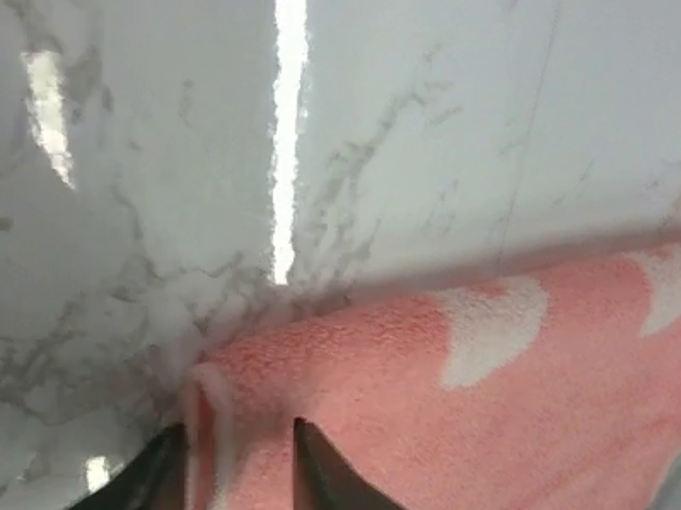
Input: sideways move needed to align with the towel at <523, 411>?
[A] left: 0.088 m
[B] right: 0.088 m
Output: [B]
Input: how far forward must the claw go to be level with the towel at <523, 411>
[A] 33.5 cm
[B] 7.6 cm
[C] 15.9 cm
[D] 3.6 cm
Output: [D]
